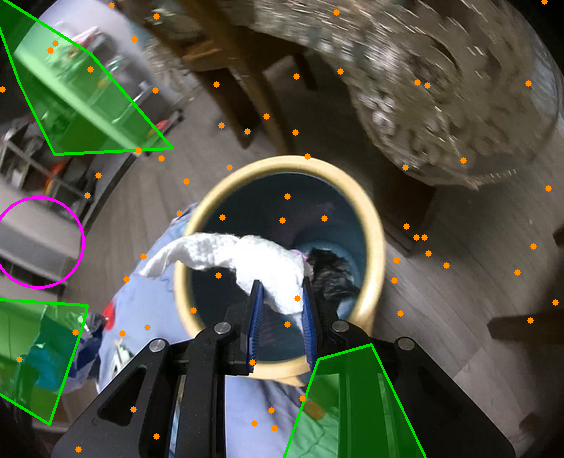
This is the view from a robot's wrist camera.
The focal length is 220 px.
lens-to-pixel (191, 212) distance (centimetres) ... 40.2
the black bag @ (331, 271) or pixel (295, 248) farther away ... pixel (295, 248)
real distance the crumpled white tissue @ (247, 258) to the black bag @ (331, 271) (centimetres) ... 28.6
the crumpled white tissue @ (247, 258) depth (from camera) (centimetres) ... 13.1
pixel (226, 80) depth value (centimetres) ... 53.5
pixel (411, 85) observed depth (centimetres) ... 9.2
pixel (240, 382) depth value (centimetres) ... 21.0
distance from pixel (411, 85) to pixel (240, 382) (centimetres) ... 31.9
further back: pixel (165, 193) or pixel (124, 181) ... pixel (124, 181)
